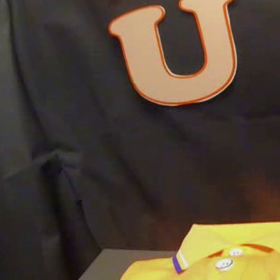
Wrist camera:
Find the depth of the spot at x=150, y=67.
Depth: 69.4 centimeters.
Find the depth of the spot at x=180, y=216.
Depth: 79.0 centimeters.
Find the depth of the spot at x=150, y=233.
Depth: 85.6 centimeters.
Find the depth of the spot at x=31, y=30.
Depth: 75.7 centimeters.
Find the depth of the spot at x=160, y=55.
Depth: 67.3 centimeters.
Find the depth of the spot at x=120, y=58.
Depth: 72.1 centimeters.
